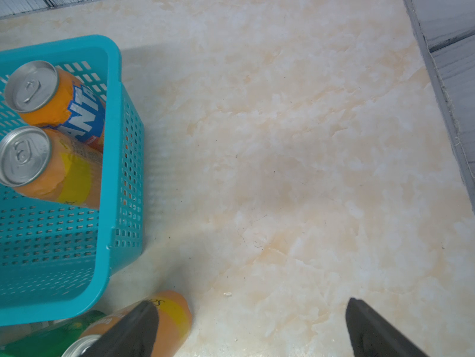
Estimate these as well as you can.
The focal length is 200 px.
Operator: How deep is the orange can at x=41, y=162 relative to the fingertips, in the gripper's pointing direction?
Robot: ~10.5 centimeters
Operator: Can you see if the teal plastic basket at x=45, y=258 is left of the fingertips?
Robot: yes
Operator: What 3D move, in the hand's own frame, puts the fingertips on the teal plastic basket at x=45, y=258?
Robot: left: 28.9 centimeters / down: 11.5 centimeters / forward: 14.2 centimeters
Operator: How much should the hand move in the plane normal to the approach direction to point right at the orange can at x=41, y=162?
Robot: left: 19.0 centimeters / up: 2.8 centimeters
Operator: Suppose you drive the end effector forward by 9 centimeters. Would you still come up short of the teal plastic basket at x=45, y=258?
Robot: yes
